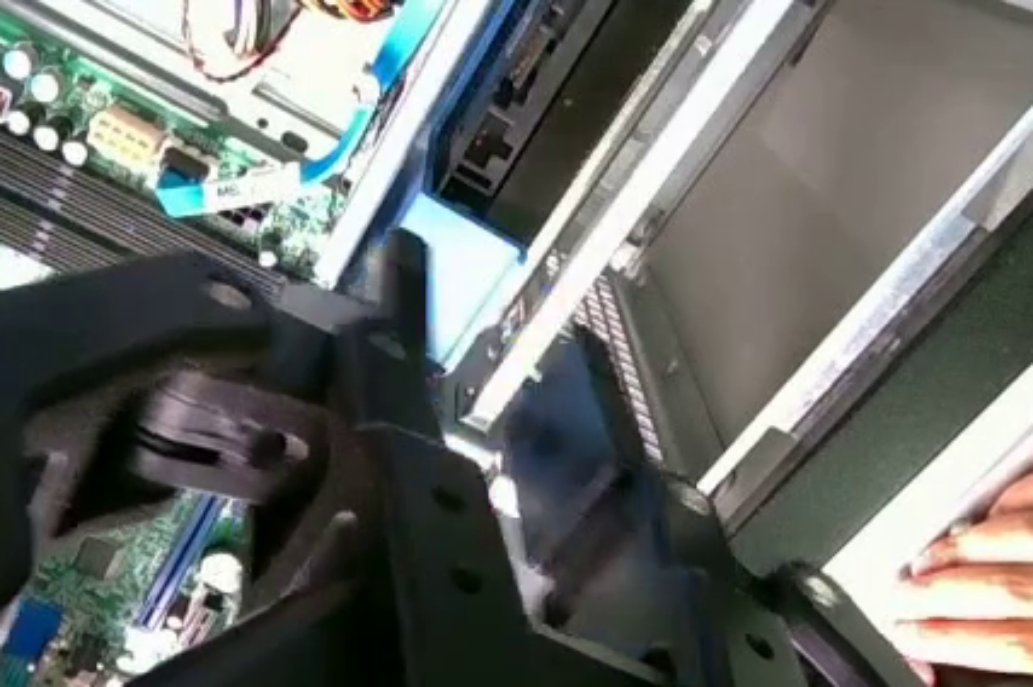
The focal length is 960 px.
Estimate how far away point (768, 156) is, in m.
0.271
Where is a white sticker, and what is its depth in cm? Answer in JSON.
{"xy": [267, 185], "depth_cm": 25.1}
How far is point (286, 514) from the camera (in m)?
0.111
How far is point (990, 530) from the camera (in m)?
0.368
